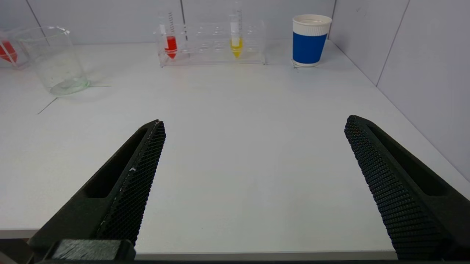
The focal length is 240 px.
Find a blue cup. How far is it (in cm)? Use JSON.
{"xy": [310, 26], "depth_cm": 45.6}
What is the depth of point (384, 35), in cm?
41.2
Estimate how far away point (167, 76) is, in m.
0.496
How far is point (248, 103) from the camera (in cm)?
40.4
